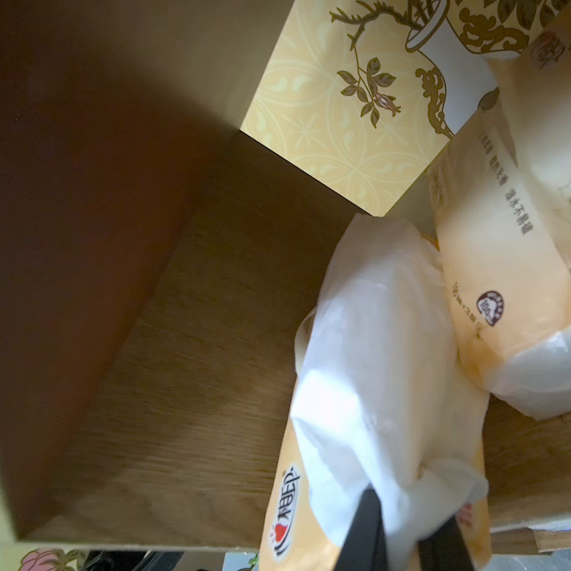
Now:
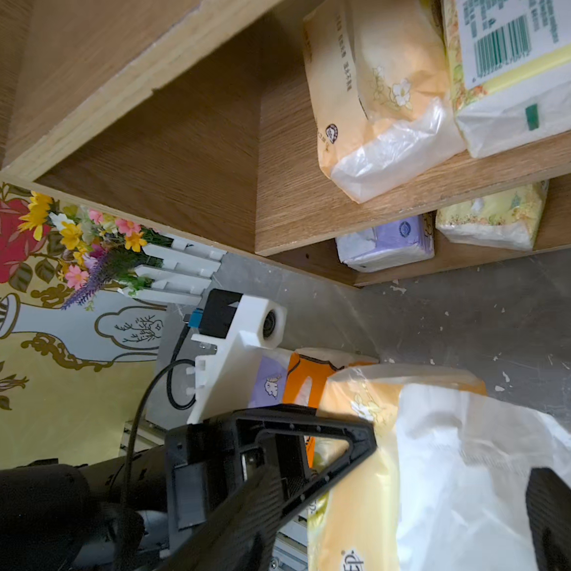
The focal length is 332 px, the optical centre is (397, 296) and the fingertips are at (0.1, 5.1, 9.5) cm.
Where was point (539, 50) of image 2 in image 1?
out of view
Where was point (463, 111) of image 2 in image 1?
out of view
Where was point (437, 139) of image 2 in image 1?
out of view
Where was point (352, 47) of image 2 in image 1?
[517, 167]
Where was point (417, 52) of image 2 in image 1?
out of view
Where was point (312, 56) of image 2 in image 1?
[448, 205]
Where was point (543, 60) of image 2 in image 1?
out of view
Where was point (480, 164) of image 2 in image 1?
out of view
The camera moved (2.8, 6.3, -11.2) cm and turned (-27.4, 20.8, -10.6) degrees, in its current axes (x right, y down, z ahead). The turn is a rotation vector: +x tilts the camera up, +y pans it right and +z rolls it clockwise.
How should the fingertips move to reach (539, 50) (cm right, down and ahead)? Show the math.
Same point in image 1: out of view, so can't triangulate
Estimated depth ≈ 15.2 cm
Right of the camera ≈ 6.5 cm
Down from the camera ≈ -10.5 cm
From the fingertips = (right, down, depth) − fingertips = (6.5, -10.5, 15.2) − (0.1, 5.1, 9.5) = (6.4, -15.6, 5.7) cm
Between the fingers? no
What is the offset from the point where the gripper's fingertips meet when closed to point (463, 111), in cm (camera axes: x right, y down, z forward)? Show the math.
Same point in image 1: out of view, so can't triangulate
Estimated depth ≈ 17.3 cm
Right of the camera ≈ 3.4 cm
Down from the camera ≈ -9.0 cm
From the fingertips = (right, down, depth) − fingertips = (3.4, -9.0, 17.3) − (0.1, 5.1, 9.5) = (3.3, -14.1, 7.8) cm
Between the fingers? no
